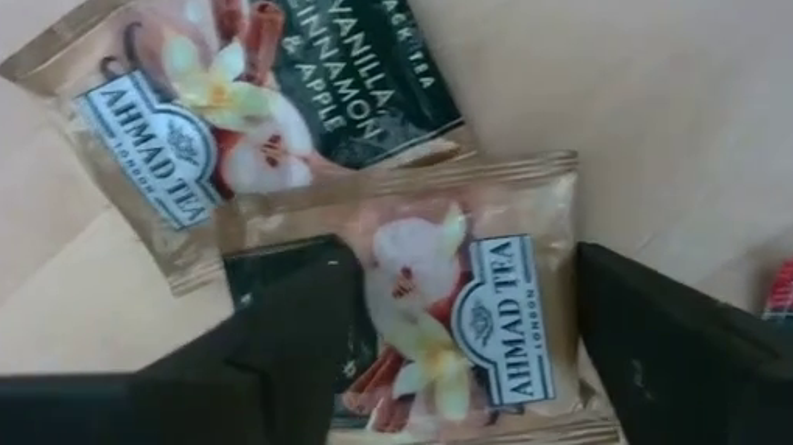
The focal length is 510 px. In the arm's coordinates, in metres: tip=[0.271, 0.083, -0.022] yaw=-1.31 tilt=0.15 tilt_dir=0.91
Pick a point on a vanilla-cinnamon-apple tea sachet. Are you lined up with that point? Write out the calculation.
Vanilla-cinnamon-apple tea sachet: pixel (456, 297)
Where the gripper would land: (459, 257)
Gap right in the image ≈ -0.001 m
Gap up in the image ≈ 0.001 m
Image right, in the arm's axes = (cos(yaw), sin(yaw)) = (cos(-1.31), sin(-1.31)) = (0.258, -0.966)
Image up, in the arm's axes = (-sin(yaw), cos(yaw)) = (0.966, 0.258)
Move = gap right × image right + gap up × image up = -0.001 × (0.258, -0.966) + 0.001 × (0.966, 0.258) = (0.001, 0.001) m
New position = tip + move = (0.271, 0.083) + (0.001, 0.001) = (0.272, 0.084) m
Distance to move = √(0.001² + 0.001²) = 0.001 m
Lined up (within 0.02 m)? 0.001 < 0.02, so yes
